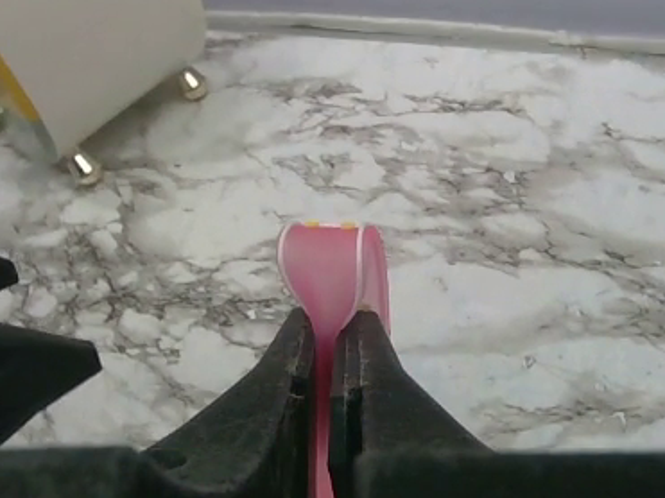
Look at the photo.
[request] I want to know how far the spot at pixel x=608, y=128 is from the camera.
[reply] 50.4cm
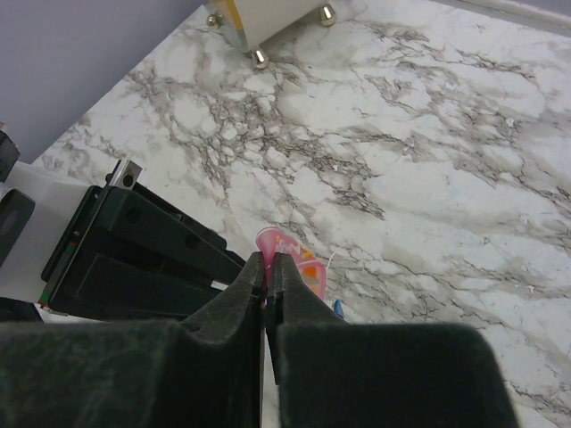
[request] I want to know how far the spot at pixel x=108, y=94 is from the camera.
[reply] 63.5cm
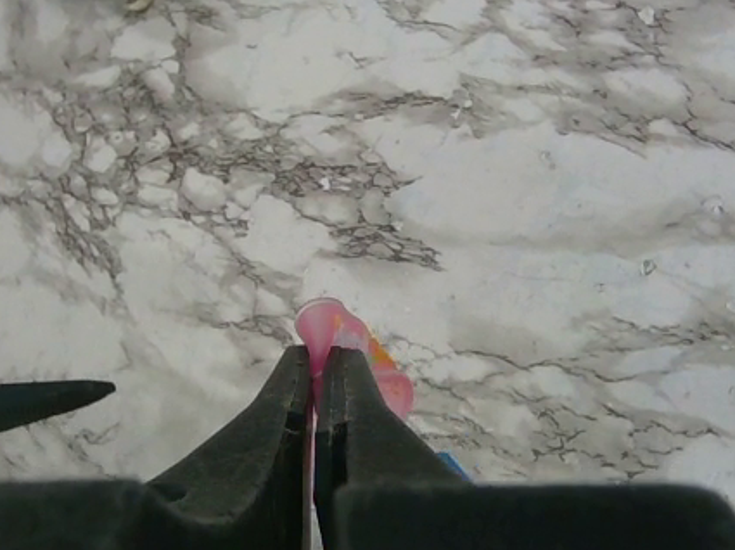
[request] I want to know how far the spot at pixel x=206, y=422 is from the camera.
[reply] 37.6cm
